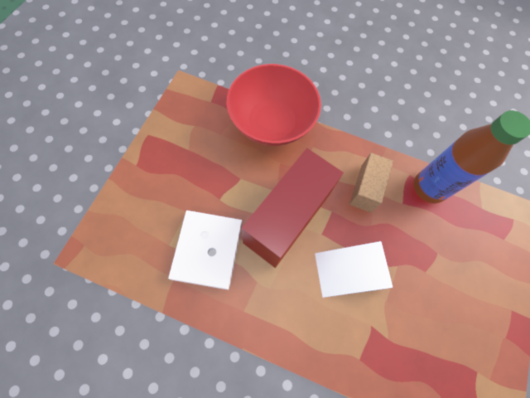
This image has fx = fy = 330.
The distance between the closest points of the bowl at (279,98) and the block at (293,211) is 29 millimeters.
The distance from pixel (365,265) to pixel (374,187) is 95 millimeters.
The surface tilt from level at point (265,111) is 0°.
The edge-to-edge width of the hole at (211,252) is 11 millimeters.
